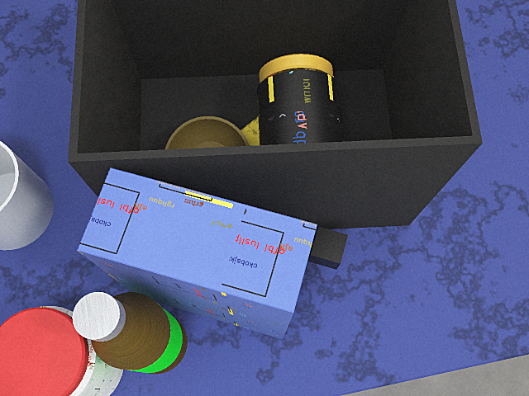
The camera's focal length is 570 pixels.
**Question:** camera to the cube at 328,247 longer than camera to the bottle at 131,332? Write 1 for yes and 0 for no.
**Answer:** 1

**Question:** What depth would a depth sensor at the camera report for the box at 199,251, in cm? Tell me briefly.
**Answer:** Roughly 39.8 centimetres.

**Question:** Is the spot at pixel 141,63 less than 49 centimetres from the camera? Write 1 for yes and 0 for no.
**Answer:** 0

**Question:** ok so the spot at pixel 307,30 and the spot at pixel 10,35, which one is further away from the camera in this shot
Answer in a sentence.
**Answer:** That's the spot at pixel 10,35.

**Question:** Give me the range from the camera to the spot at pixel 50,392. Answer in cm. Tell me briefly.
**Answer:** Estimated at 44.6 centimetres.

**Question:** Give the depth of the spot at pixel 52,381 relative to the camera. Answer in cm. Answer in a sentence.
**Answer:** It's 44.8 centimetres away.

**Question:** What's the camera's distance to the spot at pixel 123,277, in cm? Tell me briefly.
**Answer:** Approximately 47.3 centimetres.

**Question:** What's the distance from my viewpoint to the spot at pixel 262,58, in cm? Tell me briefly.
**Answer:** Depth: 64.8 centimetres.

